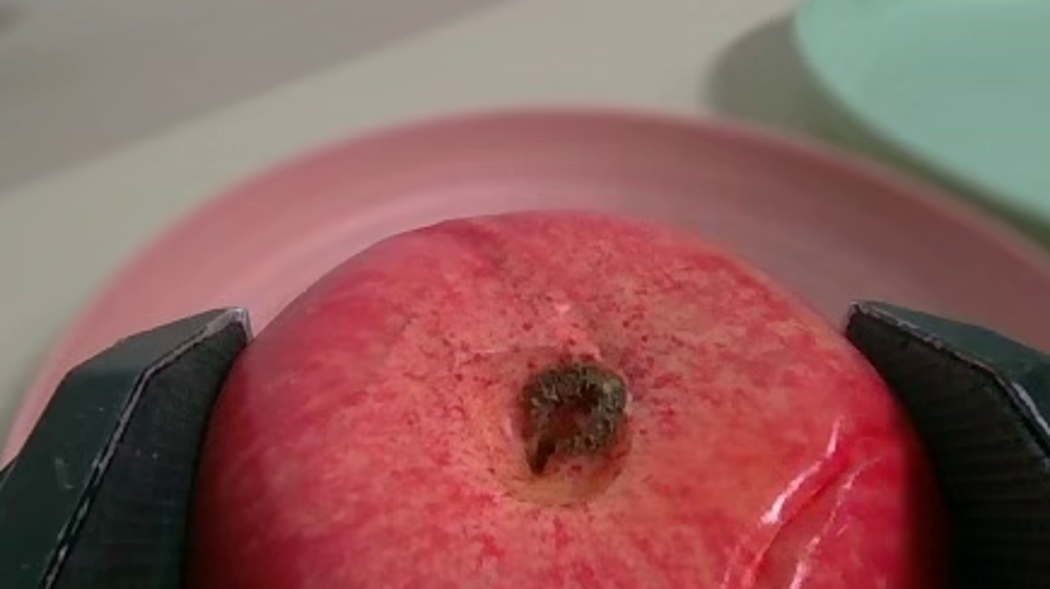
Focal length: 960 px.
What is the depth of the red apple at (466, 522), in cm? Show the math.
True size ≈ 5.8 cm
Edge pixels: (196, 522), (930, 522)
Size in the image = 930 - 196 = 734 px
Depth = focal length · true size / size in the image = 960 · 5.8 / 734 = 7.6 cm
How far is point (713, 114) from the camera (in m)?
0.29
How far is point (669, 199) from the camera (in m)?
0.24
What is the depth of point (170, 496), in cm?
7.6
